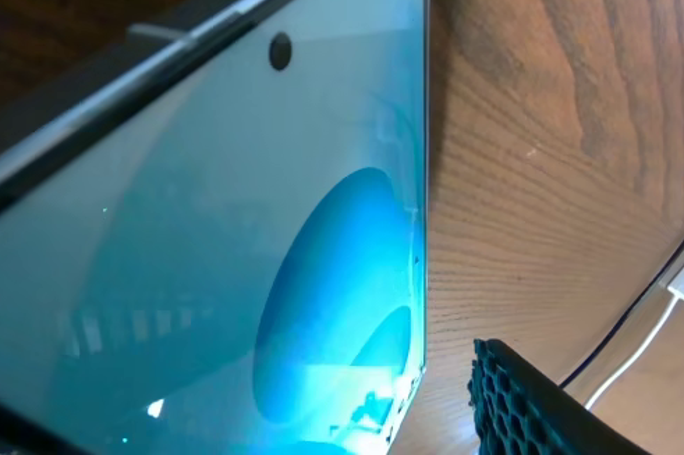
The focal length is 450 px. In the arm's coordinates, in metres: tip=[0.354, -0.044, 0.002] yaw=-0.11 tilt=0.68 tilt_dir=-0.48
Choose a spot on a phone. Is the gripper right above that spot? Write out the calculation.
Phone: pixel (166, 265)
Going straight down, the gripper lands at: (341, 359)
Error right in the picture: about -0.026 m
Error up in the picture: about 0.045 m
Picture right, in the arm's axes = (cos(yaw), sin(yaw)) = (cos(-0.11), sin(-0.11)) = (0.994, -0.110)
Picture up, in the arm's axes = (-sin(yaw), cos(yaw)) = (0.110, 0.994)
Move = error right * picture right + error up * picture up = -0.026 * (0.994, -0.110) + 0.045 * (0.110, 0.994) = (-0.021, 0.048) m
Target = tip + move = (0.354, -0.044) + (-0.021, 0.048) = (0.333, 0.004) m
Length of the move = sqrt((-0.021)^2 + 0.048^2) = 0.052 m
Lined up (within 0.02 m)? 0.052 >= 0.02, so no
